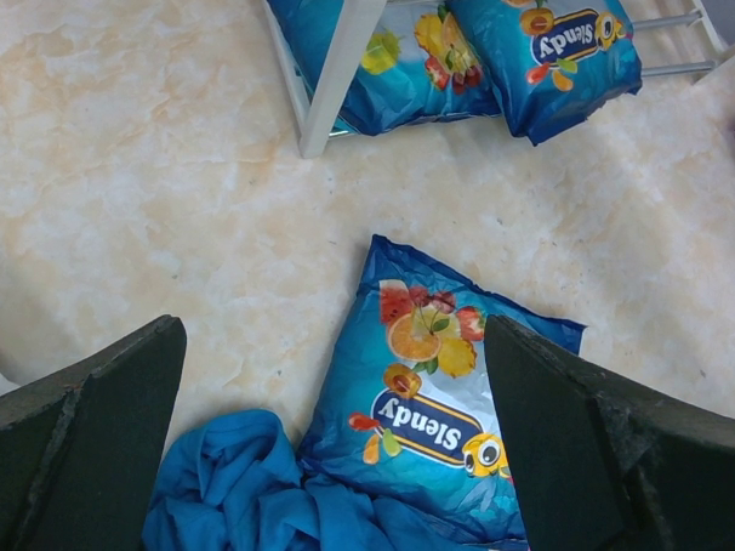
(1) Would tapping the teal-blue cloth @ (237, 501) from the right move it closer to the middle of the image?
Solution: No
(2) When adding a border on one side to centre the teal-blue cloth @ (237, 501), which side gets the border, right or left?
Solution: Left
